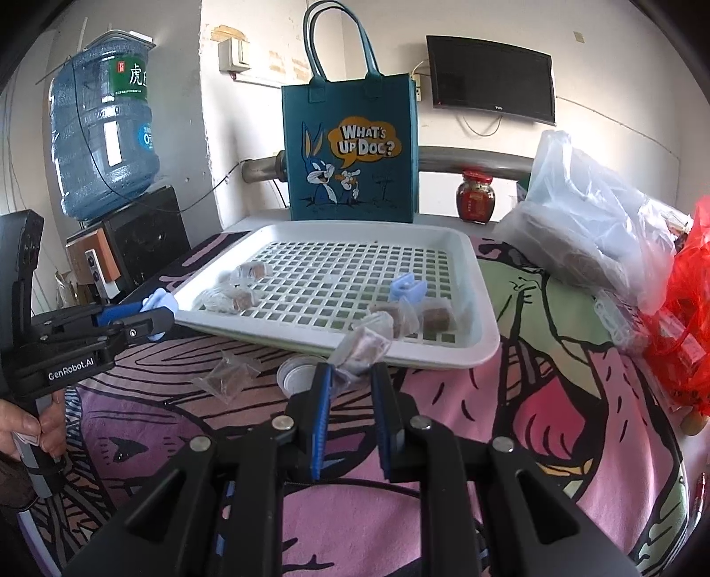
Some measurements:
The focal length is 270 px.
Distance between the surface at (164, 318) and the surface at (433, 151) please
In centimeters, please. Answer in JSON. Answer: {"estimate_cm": 56.0}
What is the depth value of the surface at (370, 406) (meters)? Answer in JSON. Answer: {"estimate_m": 0.177}
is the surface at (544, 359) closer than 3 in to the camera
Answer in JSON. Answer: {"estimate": false}
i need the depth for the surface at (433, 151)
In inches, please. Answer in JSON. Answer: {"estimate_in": 19.6}
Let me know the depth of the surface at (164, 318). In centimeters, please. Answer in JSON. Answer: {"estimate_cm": 16.6}
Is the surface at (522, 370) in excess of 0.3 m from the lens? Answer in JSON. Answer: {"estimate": false}
